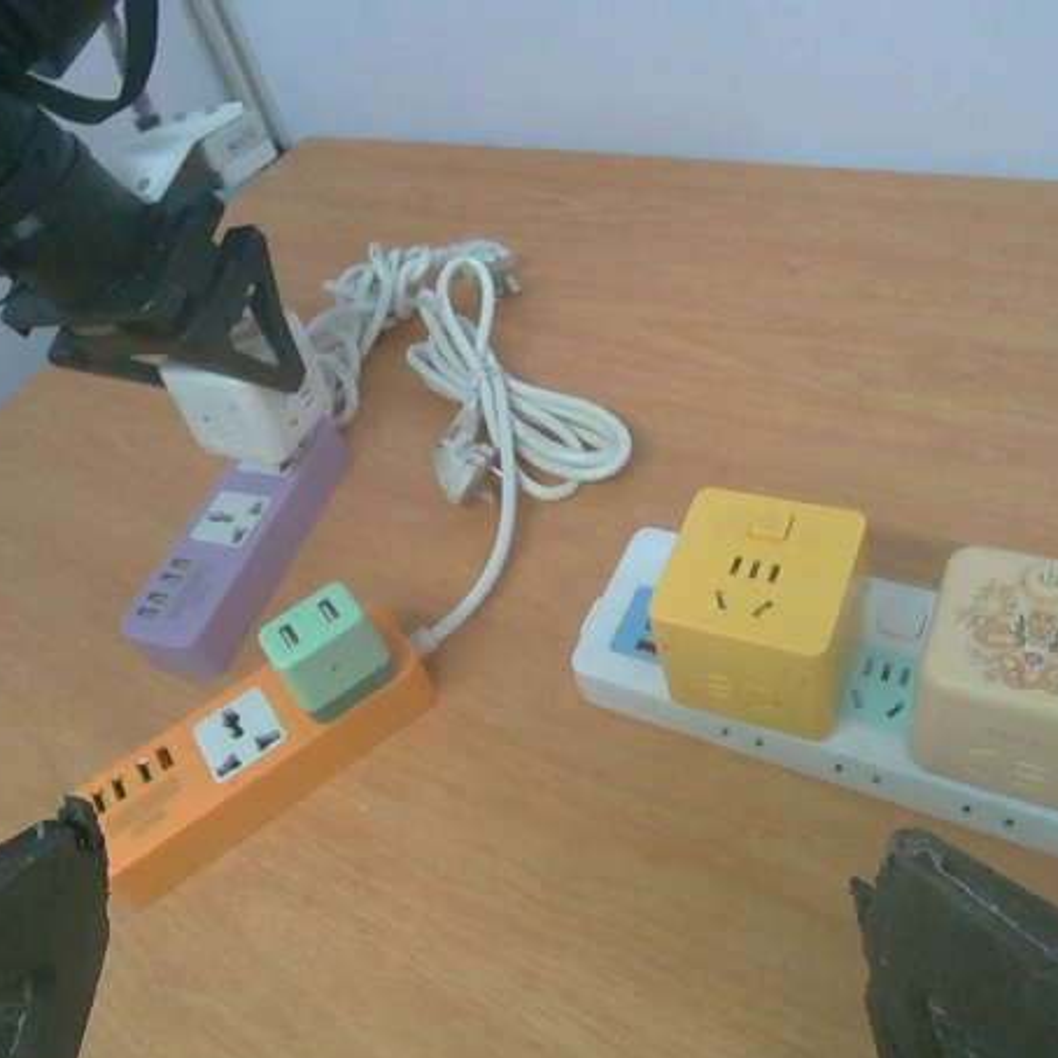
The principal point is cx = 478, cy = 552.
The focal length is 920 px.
Operator: Write the position of the plug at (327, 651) relative to the camera as x, y, z, in m, using the axes x right, y down, z forward.
Robot: -0.058, 0.038, 0.353
Operator: Where in 3D space is the orange power strip, relative to the camera? Use the camera axes x right, y down, z forward and give the answer in m.
Robot: -0.095, 0.084, 0.379
